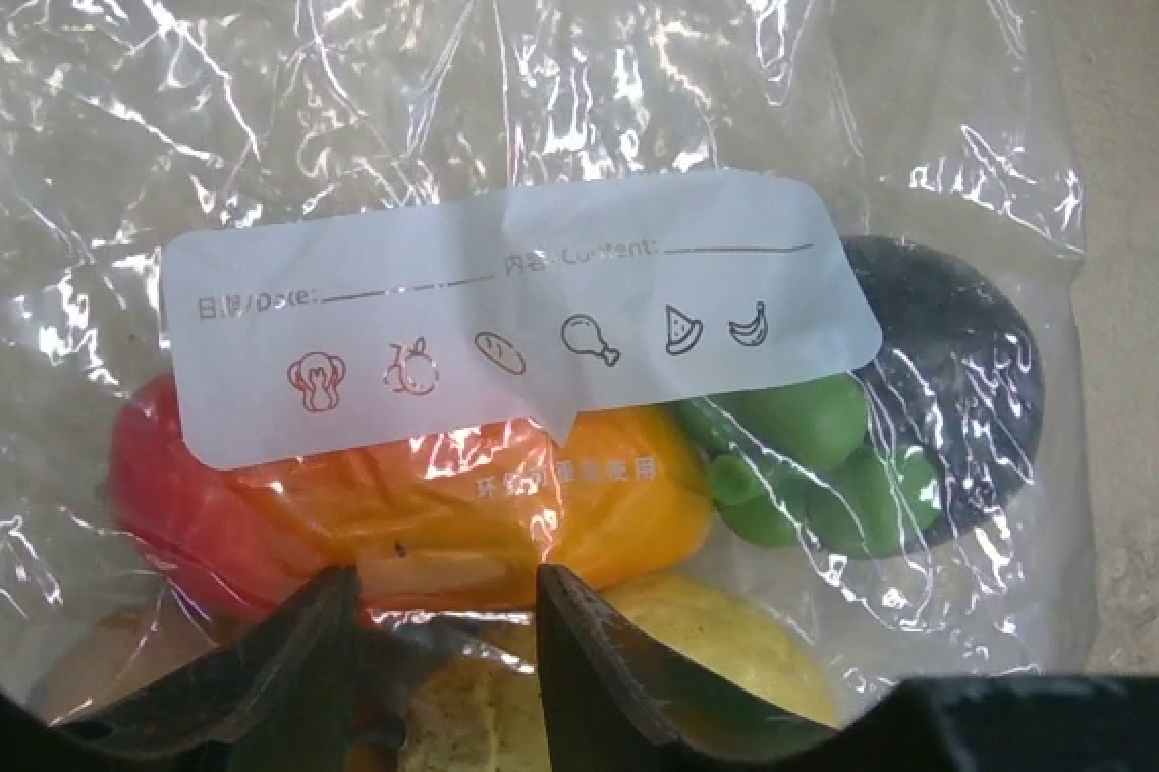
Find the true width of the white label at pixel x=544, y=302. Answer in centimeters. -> I'd put it at 3.8 centimeters.
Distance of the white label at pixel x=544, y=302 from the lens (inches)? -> About 5.6 inches from the camera.
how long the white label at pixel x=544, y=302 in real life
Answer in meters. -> Around 0.117 meters, longest side.
